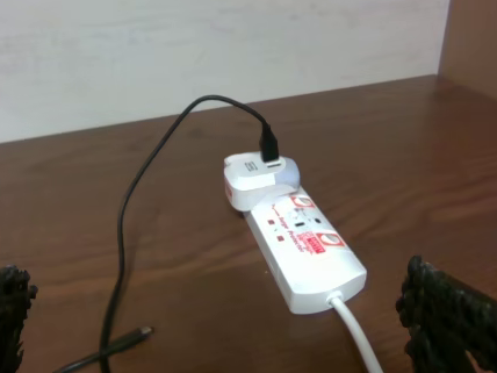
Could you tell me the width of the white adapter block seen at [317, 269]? roughly 6.4cm
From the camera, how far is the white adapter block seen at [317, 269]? Roughly 28.3cm.
